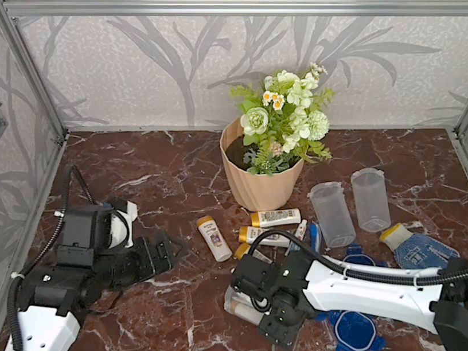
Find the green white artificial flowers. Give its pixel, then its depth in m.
(289, 120), 0.861 m
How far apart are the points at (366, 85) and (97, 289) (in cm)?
89.9
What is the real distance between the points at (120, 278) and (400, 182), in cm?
78.0
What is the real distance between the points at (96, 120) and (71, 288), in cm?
81.8
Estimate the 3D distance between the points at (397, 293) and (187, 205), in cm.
65.3
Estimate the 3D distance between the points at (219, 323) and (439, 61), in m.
0.85
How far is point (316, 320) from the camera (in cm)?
87.7
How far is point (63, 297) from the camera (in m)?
0.51
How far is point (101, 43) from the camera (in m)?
1.05
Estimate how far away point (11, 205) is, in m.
1.04
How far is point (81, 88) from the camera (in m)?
1.16
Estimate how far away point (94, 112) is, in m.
1.23
